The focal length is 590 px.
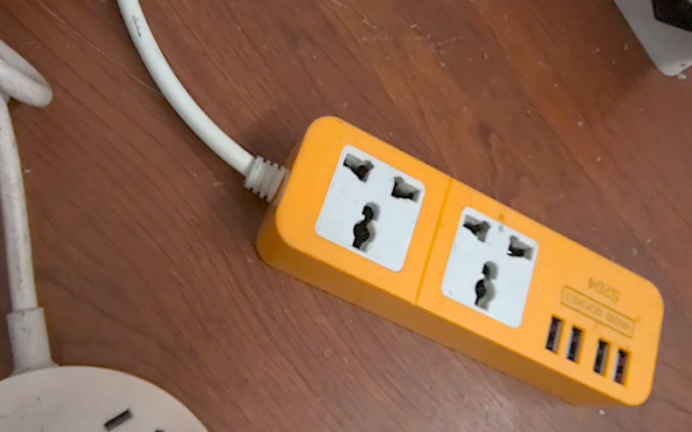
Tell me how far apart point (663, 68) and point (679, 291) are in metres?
0.11

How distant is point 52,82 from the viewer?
8.26 inches

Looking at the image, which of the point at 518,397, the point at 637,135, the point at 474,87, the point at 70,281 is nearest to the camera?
the point at 70,281

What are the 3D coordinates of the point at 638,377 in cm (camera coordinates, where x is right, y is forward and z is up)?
(11.1, 22.5, -5.8)

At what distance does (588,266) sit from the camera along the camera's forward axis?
229 mm

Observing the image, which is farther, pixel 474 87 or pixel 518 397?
pixel 474 87

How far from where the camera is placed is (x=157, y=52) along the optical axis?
21.4cm

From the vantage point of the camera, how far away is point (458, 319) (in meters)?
0.21

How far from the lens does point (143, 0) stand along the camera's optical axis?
227 millimetres

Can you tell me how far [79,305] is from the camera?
7.72 inches

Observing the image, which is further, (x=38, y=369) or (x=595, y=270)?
(x=595, y=270)

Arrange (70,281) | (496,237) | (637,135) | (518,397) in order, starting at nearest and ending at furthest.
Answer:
(70,281)
(496,237)
(518,397)
(637,135)

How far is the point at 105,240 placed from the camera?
203 millimetres

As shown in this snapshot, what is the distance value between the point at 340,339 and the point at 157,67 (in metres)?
0.12

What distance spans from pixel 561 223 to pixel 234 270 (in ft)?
0.48

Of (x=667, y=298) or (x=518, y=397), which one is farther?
(x=667, y=298)

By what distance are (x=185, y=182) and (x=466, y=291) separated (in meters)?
0.11

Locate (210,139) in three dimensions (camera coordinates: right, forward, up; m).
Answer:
(-0.050, 0.213, 0.026)

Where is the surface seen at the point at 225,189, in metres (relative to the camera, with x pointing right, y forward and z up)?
(-0.046, 0.221, 0.009)

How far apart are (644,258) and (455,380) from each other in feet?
0.37

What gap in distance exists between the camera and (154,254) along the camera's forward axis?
20.8 centimetres

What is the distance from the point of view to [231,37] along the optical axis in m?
0.24

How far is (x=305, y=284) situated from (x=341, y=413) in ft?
0.15
